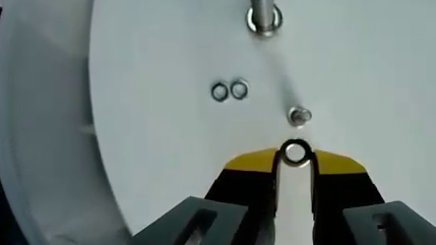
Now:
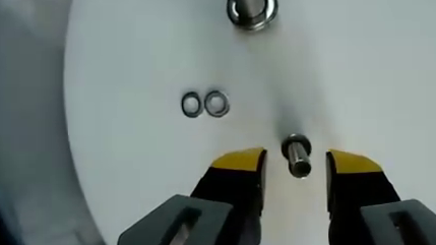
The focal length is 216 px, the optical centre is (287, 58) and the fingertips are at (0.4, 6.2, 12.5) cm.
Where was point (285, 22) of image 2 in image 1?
[288, 31]
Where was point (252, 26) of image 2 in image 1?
[264, 33]
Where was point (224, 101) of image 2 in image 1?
[245, 88]
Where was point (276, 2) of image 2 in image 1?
[281, 16]
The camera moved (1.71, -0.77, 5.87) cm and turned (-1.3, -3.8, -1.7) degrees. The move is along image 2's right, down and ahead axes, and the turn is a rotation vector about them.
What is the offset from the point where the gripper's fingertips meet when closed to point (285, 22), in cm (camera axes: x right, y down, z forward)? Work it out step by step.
Same point in image 1: (288, 31)
Lens distortion: small
Without the rotation = (288, 31) rotated by (1.3, 3.8, 1.7) degrees = (303, 26)
Disparity in x = 303 - 285 = 18 px
Pixels from centre = 303 - 287 = 16 px
Depth = (focal length * move right - pixels from centre * move ahead) / disparity = (216 * 1.71 - 16 * 5.87) / 18 = (369.36 - 93.92) / 18 = 275.44 / 18 = 15.3 cm
Right of the camera = (x - centre x) * depth / focal length = (285 - 287) * 15.3 / 216 = -0.1 cm
Down from the camera = (y - centre y) * depth / focal length = (22 - 58) * 15.3 / 216 = -2.6 cm
Offset = (right, down, depth) - fingertips = (-0.1, -2.6, 15.3) - (0.4, 6.2, 12.5) = (-0.5, -8.8, 2.8) cm
Would closing now pinch that exact spot? no
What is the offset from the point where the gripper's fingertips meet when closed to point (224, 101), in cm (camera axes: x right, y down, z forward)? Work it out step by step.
Same point in image 1: (245, 88)
Lens distortion: small
Without the rotation = (245, 88) rotated by (1.3, 3.8, 1.7) degrees = (259, 82)
Disparity in x = 259 - 224 = 35 px
Pixels from centre = 259 - 287 = -28 px
Depth = (focal length * move right - pixels from centre * move ahead) / disparity = (216 * 1.71 - (-28) * 5.87) / 35 = (369.36 - (-164.36)) / 35 = 533.72 / 35 = 15.2 cm
Right of the camera ~ -4.6 cm
Down from the camera ~ 3.2 cm
Offset = (right, down, depth) - fingertips = (-4.6, 3.2, 15.2) - (0.4, 6.2, 12.5) = (-5.0, -3.0, 2.7) cm
Would closing now pinch that exact spot? no
